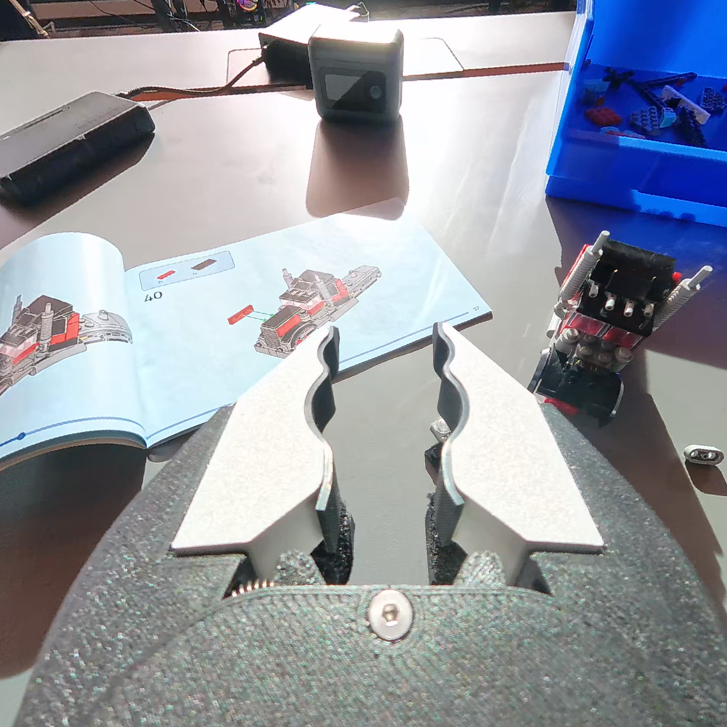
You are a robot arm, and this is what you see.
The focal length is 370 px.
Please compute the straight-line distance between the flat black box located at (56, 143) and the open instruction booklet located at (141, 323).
About 186 millimeters.
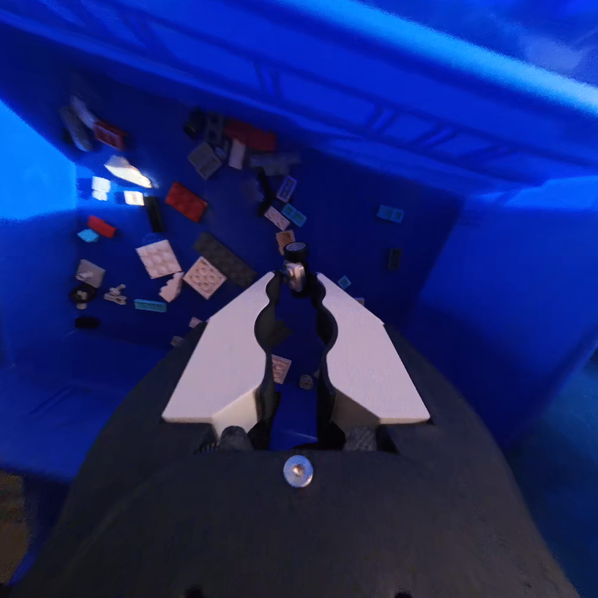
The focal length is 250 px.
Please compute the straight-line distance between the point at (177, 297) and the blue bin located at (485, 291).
About 209 millimeters.
